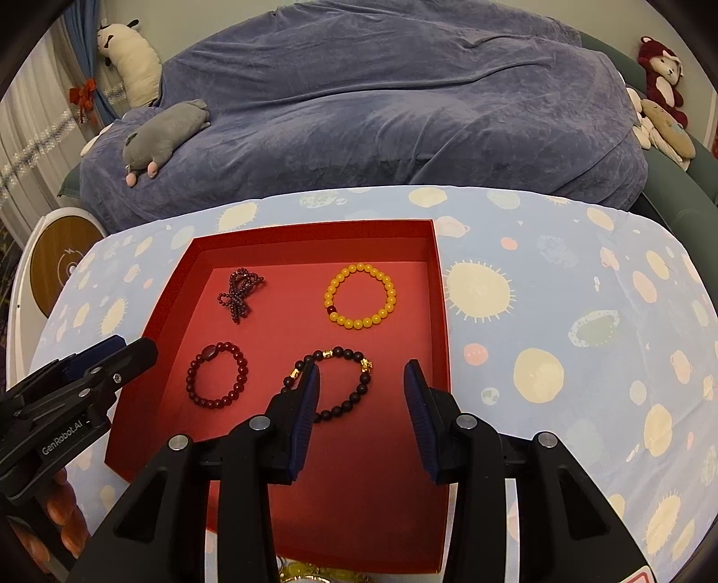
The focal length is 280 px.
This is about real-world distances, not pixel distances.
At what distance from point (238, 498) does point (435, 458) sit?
0.054 metres

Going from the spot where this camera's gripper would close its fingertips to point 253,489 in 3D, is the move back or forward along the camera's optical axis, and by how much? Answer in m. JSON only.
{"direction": "back", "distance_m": 0.078}

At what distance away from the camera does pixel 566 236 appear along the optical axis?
25.7 centimetres

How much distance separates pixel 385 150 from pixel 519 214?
485 mm

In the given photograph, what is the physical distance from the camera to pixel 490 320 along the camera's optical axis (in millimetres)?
212

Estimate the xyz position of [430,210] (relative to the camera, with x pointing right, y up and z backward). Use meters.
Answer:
(0.080, 0.105, -0.300)

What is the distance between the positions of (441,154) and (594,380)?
0.656 metres

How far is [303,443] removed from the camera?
0.269 feet

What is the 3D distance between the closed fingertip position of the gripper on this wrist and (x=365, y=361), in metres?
0.069

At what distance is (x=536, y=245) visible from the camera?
0.834 feet

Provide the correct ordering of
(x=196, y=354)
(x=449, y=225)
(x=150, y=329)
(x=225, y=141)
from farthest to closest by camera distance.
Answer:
1. (x=225, y=141)
2. (x=449, y=225)
3. (x=196, y=354)
4. (x=150, y=329)

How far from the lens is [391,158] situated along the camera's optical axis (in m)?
0.663

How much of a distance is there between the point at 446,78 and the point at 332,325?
1.052m

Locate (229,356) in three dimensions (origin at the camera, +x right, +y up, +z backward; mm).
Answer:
(-115, -48, -222)

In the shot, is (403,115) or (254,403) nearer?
(254,403)

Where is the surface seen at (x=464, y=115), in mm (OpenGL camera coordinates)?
(294, 532, -622)

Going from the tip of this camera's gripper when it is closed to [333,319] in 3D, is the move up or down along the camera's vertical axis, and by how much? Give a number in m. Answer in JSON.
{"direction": "up", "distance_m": 0.022}

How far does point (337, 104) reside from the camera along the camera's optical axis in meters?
0.718

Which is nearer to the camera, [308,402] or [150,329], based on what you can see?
[308,402]

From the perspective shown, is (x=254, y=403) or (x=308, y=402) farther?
(x=254, y=403)

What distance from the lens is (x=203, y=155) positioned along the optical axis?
0.705 m

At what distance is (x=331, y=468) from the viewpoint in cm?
16.2

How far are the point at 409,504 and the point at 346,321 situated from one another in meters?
0.145

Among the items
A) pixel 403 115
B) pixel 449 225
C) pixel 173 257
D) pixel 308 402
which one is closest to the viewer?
pixel 308 402

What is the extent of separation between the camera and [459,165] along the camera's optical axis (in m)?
0.658

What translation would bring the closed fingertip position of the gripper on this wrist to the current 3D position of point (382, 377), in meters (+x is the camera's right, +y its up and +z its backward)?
(0.015, -0.018, -0.067)

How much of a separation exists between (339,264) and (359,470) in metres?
0.181
